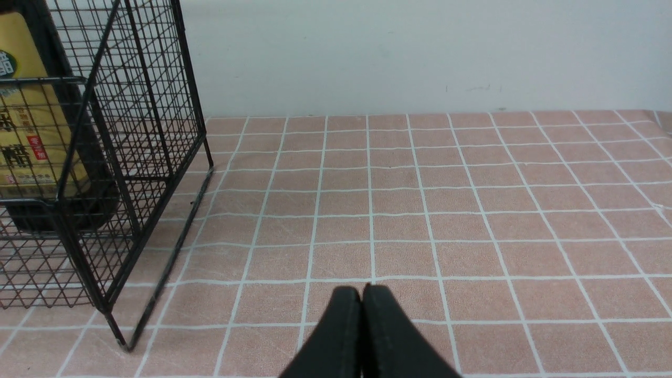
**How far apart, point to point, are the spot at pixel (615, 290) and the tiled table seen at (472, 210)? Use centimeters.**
roughly 12.9 cm

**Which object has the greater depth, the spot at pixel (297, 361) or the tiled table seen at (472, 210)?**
The tiled table seen at (472, 210).

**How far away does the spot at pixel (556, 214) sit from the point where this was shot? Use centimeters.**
I'd estimate 41.9 cm.

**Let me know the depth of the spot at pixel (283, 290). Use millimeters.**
About 358 mm.

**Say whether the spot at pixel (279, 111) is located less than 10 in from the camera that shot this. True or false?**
False.

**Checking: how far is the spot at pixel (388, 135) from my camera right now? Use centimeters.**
I'd estimate 54.8 cm.

